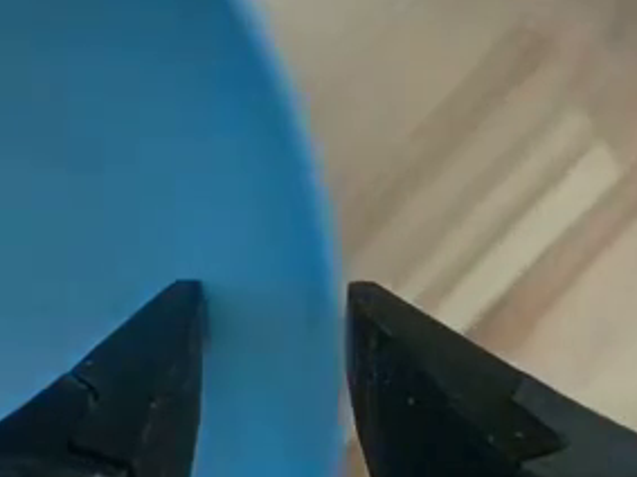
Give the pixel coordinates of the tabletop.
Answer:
(550, 115)

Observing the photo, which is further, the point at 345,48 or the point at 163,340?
the point at 345,48

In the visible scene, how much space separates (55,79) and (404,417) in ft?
0.21

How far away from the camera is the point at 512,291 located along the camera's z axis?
0.484 feet

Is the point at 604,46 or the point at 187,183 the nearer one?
the point at 187,183

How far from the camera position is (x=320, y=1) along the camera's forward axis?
0.373 feet

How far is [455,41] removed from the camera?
12.6 centimetres

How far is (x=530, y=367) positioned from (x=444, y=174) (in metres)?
0.05

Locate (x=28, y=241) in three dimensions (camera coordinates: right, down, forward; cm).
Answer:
(-4.4, 0.1, 10.6)

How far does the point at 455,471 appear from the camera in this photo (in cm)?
7.4

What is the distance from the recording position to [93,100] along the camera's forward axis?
0.336 ft

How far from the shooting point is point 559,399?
7.4 cm

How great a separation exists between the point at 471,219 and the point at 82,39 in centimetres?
7.7

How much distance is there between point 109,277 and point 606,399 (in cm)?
11.2

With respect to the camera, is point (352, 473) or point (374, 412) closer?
point (374, 412)

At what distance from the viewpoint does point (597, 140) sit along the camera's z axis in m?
0.15

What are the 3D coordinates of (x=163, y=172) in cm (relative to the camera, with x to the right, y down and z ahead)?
(-2.4, -1.0, 10.8)

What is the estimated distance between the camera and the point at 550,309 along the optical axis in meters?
0.15
